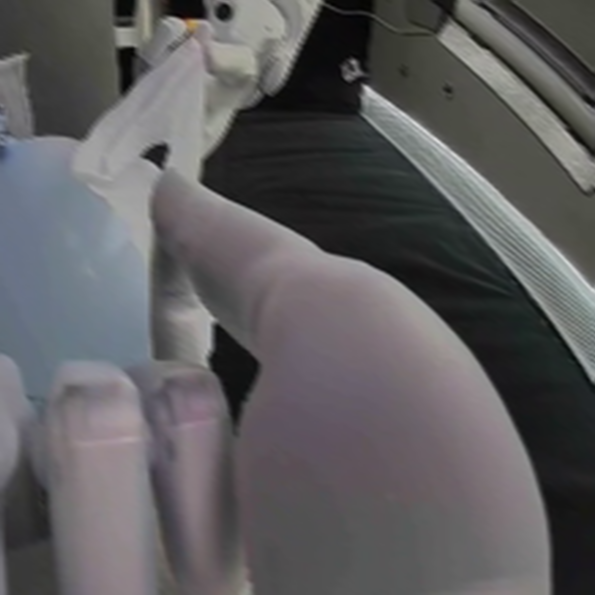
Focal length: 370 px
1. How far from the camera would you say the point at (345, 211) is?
1.64m.
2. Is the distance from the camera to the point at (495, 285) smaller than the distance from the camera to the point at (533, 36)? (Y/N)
N.
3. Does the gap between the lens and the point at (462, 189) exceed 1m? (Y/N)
Y.
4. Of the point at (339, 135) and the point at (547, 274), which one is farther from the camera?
The point at (339, 135).
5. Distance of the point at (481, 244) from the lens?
1.74m.
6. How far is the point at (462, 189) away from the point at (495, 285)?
0.53m.
